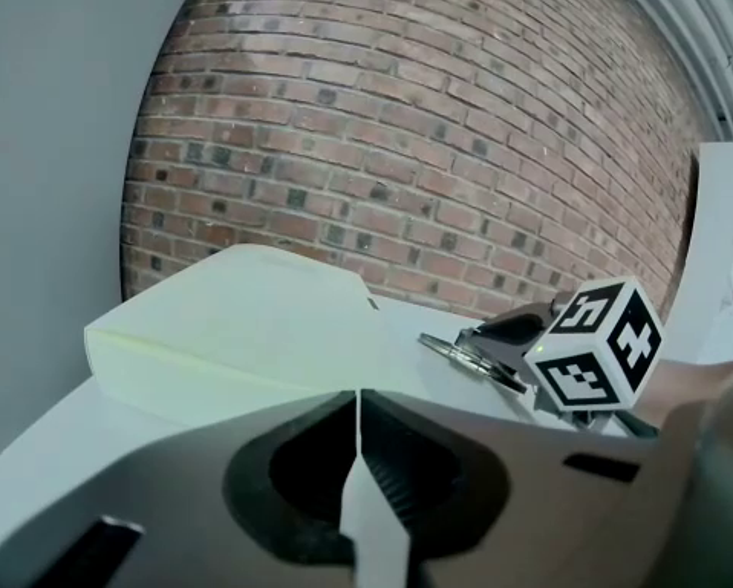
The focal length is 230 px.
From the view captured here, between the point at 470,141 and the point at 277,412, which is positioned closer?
the point at 277,412

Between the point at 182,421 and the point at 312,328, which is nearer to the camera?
the point at 182,421

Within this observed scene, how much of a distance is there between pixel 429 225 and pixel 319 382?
0.458 meters

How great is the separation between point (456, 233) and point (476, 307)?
8.20 inches

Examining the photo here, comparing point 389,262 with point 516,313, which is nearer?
point 516,313

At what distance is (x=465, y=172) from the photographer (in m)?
0.474

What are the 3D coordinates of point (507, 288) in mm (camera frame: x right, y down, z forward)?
(385, -11, 580)

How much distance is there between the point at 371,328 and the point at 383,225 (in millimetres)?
332

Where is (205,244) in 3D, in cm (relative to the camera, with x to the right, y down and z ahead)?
(-39.0, -11.8, 48.1)

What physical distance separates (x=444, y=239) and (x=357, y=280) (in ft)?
0.883

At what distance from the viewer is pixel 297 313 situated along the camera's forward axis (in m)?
0.214

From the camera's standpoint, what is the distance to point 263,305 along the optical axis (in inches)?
8.05

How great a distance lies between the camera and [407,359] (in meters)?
0.313

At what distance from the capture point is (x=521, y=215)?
515 mm

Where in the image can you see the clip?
[453,345]

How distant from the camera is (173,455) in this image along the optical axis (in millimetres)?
45

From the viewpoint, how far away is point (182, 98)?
35.1 cm

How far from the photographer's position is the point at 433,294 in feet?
1.868
